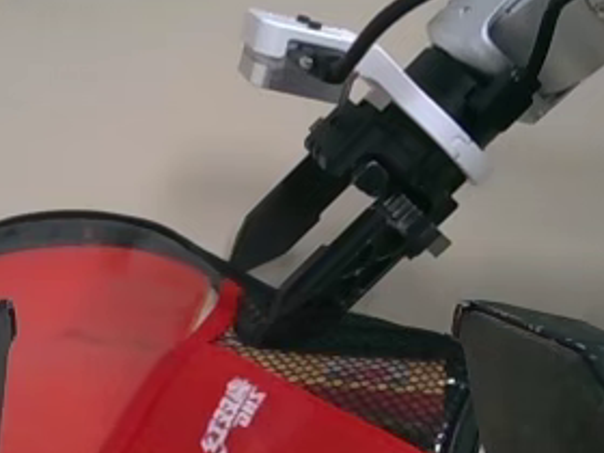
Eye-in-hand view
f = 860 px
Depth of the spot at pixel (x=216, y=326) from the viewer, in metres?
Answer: It's 0.369 metres away.
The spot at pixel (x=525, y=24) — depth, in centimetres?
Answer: I'd estimate 33.9 centimetres.
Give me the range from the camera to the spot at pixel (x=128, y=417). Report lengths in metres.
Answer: About 0.328 metres from the camera.
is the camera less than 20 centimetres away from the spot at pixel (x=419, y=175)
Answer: No
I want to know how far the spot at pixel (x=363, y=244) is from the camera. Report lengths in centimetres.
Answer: Approximately 34.8 centimetres.
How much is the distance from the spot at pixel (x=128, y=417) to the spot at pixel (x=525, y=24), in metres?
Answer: I'd say 0.217 metres.
